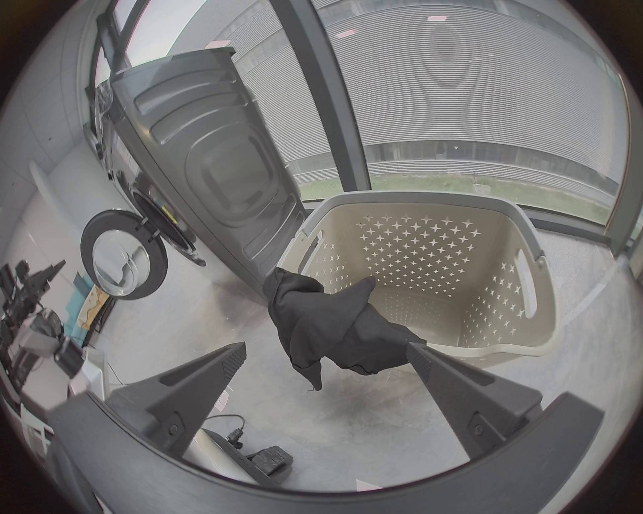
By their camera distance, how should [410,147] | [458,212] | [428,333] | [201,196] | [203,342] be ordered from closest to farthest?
[458,212] → [201,196] → [428,333] → [410,147] → [203,342]

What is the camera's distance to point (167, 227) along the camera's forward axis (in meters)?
0.57

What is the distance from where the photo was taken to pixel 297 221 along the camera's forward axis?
0.66 m

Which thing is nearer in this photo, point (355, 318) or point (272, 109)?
point (355, 318)

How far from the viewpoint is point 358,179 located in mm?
660

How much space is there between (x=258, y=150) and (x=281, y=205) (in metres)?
0.19

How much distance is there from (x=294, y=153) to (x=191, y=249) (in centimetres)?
62.0

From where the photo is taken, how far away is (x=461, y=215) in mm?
258

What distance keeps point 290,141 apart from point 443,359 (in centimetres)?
89.3

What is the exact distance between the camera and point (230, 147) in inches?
14.69

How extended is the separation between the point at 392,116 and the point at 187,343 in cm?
129.2

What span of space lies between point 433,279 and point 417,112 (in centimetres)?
54.5

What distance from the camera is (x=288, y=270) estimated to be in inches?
10.98

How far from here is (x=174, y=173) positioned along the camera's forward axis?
273mm

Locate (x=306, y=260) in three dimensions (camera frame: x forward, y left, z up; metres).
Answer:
(0.325, 0.031, -0.008)

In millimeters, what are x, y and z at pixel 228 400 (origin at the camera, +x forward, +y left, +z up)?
(442, 322, -494)

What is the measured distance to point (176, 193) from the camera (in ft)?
0.94

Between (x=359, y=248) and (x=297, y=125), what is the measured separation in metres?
0.60

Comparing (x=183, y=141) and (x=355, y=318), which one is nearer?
(x=355, y=318)

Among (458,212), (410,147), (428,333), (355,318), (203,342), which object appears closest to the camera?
(355,318)

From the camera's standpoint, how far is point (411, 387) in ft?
1.13

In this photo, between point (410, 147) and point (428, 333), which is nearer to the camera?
point (428, 333)

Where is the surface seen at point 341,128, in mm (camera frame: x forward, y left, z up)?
(512, -64, 438)
